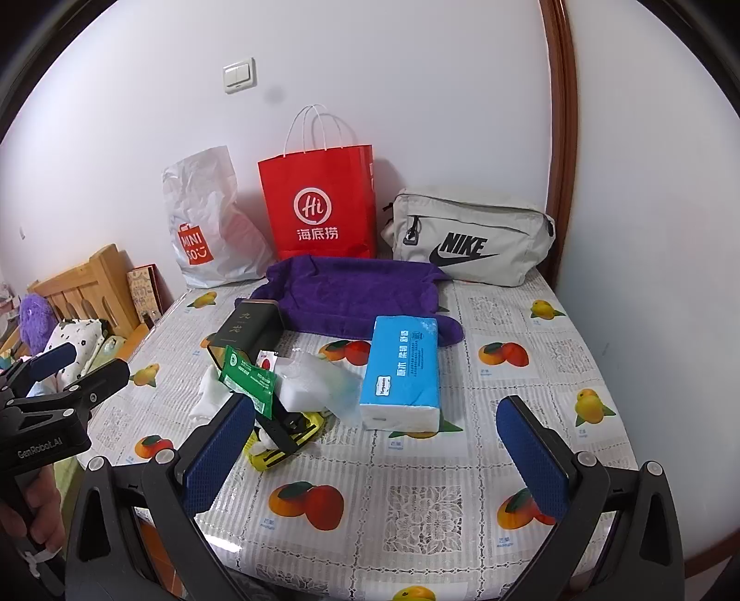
Input: Adding atmospheric haze in post, where far objects fade toward gray, which of the grey Nike pouch or the blue tissue pack would keep more of its original color?
a: the blue tissue pack b: the grey Nike pouch
Output: a: the blue tissue pack
Input: Comparing the white Miniso plastic bag near (219, 247) with the blue tissue pack, is it an error to call the white Miniso plastic bag near (219, 247) the larger one?
a: yes b: no
Output: b: no
Input: Lit by the same flash from equal distance, which of the grey Nike pouch or the blue tissue pack would block more of the light?
a: the grey Nike pouch b: the blue tissue pack
Output: a: the grey Nike pouch
Input: If a depth map placed the blue tissue pack at the distance where the grey Nike pouch really is, would the mapped distance for the blue tissue pack be too high or too low?
a: too high b: too low
Output: a: too high
